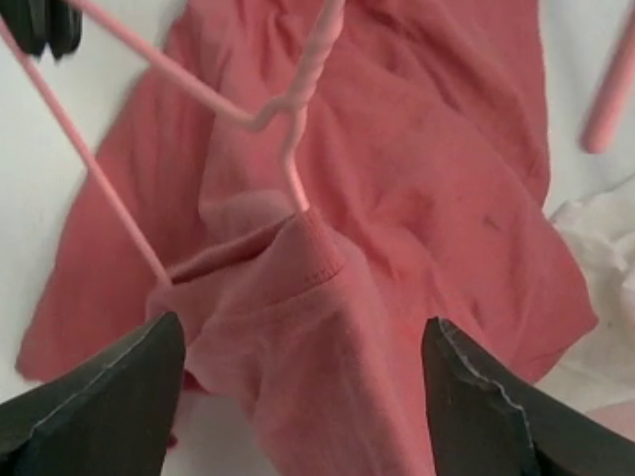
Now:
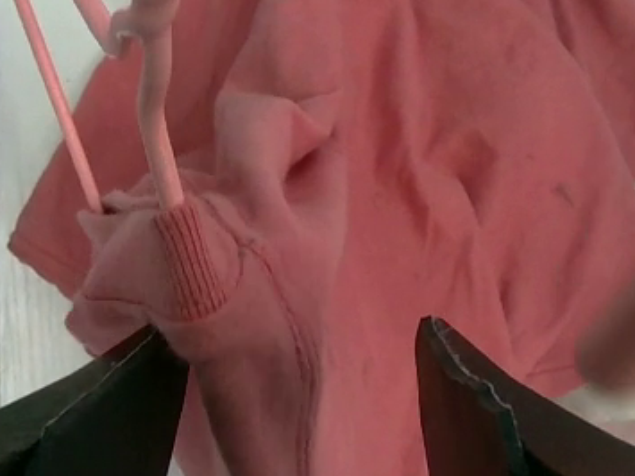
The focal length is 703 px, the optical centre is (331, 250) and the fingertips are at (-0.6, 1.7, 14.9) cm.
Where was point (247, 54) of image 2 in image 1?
[214, 169]
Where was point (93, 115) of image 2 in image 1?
[77, 243]
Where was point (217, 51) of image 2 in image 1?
[179, 175]
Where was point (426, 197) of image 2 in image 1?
[383, 250]
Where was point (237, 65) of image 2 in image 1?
[206, 180]
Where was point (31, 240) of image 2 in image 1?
[37, 358]
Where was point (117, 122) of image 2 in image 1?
[99, 245]
